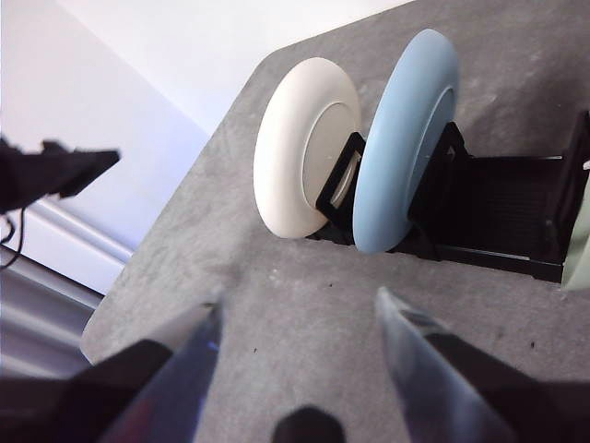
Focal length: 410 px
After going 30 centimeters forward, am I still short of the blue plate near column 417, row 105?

no

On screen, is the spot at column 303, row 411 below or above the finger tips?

below

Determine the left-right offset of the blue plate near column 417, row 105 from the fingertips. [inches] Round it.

3 inches to the right

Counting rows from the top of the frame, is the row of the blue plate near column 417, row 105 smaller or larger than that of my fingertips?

smaller

